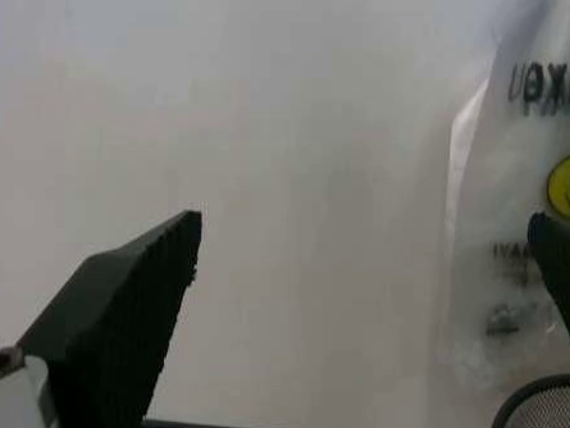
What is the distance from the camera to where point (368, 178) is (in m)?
0.492

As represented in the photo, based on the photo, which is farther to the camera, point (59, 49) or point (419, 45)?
point (59, 49)

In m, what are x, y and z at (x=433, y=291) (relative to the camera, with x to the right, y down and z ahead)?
(0.184, 0.071, 0.494)

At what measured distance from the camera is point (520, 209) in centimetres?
42.7

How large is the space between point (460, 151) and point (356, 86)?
5.10 inches

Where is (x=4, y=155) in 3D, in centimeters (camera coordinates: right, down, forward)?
(-36.5, -5.7, 58.5)

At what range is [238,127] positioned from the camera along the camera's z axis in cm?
51.3

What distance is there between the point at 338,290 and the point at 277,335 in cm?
9.6

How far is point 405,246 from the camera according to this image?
496 millimetres

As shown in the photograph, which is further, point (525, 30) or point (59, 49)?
point (59, 49)

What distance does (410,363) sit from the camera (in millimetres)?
520

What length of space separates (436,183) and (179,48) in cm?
32.7

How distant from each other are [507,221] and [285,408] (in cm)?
34.1

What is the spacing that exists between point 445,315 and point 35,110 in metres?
0.544

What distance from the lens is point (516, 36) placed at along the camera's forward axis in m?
0.421

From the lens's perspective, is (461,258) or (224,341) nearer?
(461,258)

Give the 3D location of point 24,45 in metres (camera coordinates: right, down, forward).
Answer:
(-0.318, -0.156, 0.550)

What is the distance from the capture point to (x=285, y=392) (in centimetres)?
56.6

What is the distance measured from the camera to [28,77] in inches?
21.94

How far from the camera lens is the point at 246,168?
52.1cm

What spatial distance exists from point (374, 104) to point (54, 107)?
40.2cm
